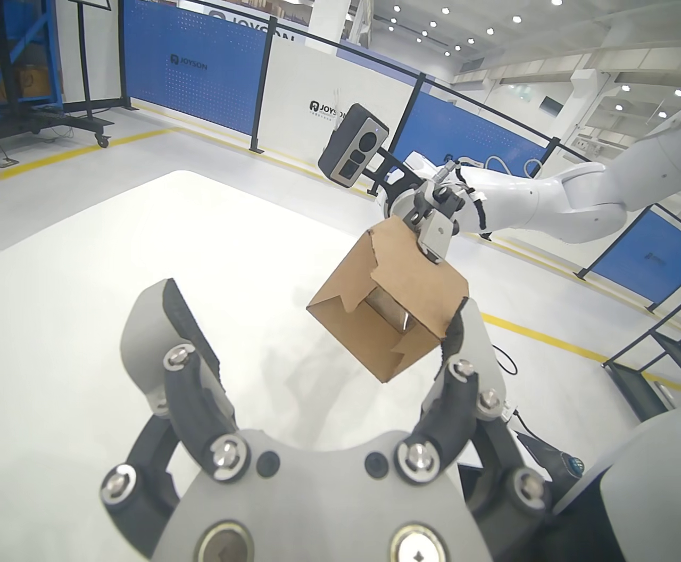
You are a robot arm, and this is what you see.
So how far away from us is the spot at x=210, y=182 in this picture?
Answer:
1.9 ft.
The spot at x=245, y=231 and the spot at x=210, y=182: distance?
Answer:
0.7 ft.
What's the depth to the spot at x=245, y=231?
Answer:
1.6 ft.
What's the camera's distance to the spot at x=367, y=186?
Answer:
9.4 ft.
